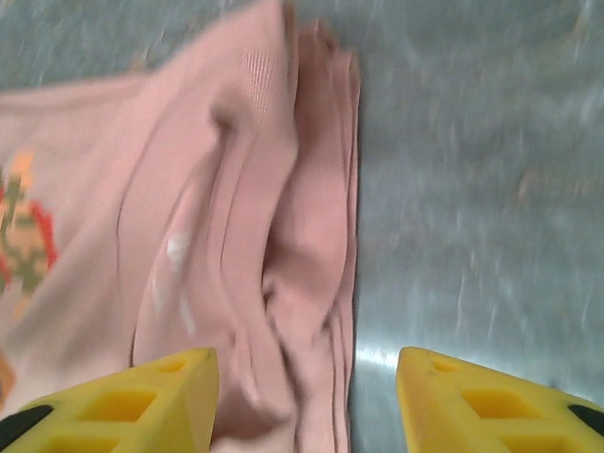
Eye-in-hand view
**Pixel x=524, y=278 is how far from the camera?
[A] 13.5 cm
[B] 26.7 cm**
A

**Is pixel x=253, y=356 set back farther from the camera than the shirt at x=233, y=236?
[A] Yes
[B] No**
A

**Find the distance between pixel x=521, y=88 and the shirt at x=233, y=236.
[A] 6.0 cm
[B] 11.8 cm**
B

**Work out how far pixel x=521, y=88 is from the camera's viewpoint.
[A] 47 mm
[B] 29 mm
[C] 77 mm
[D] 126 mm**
D

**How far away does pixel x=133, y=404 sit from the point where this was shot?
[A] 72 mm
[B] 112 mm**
A

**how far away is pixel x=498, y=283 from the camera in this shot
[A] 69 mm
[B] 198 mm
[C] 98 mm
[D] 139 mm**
D

